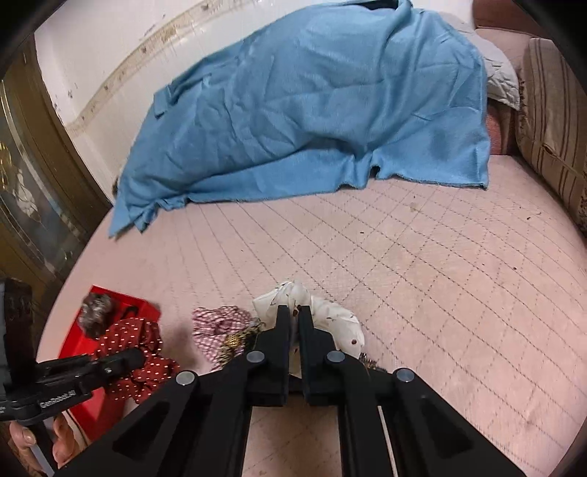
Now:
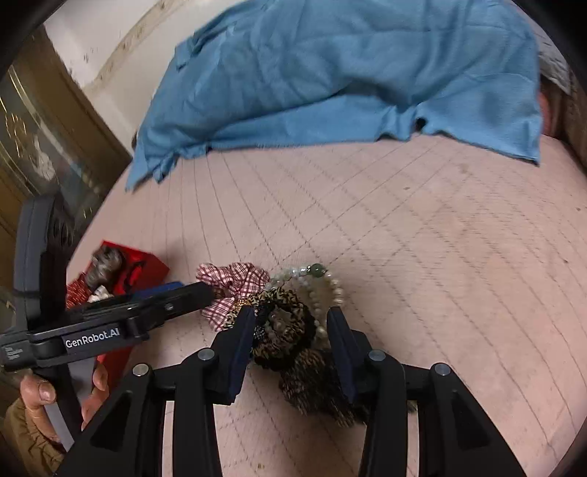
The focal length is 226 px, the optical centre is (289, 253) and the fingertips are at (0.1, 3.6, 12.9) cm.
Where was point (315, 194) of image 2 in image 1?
[285, 244]
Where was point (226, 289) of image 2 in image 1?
[218, 328]
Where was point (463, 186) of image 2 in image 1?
[412, 223]
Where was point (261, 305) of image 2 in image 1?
[247, 338]
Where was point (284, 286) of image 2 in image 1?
[264, 323]
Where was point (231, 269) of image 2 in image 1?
[220, 311]
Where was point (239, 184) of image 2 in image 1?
[218, 237]
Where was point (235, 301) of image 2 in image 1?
[226, 336]
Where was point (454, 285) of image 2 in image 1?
[405, 308]
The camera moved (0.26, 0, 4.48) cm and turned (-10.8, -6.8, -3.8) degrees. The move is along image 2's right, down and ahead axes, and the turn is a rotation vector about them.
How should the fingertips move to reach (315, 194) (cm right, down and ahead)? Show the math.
Match in image 1: (285, 244)
Lens distortion: small
Without the rotation = (285, 244) rotated by (10.8, 6.8, 3.8) degrees = (314, 201)
Disparity in y = 201 - 194 = 7 px, too small to triangulate
Estimated depth ≈ 24.7 cm
Right of the camera ≈ 2.9 cm
Down from the camera ≈ -6.7 cm
Offset = (right, down, depth) - fingertips = (2.9, -6.7, 24.7) - (0.1, 3.6, 12.9) = (2.8, -10.3, 11.8) cm
Would closing now pinch that exact spot? no
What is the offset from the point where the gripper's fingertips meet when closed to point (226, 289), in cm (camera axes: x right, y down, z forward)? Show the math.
Match in image 1: (218, 328)
Lens distortion: too large to triangulate
Estimated depth ≈ 17.0 cm
Right of the camera ≈ -4.9 cm
Down from the camera ≈ 2.8 cm
Offset = (right, down, depth) - fingertips = (-4.9, 2.8, 17.0) - (0.1, 3.6, 12.9) = (-5.0, -0.8, 4.1) cm
Would closing now pinch that exact spot? no
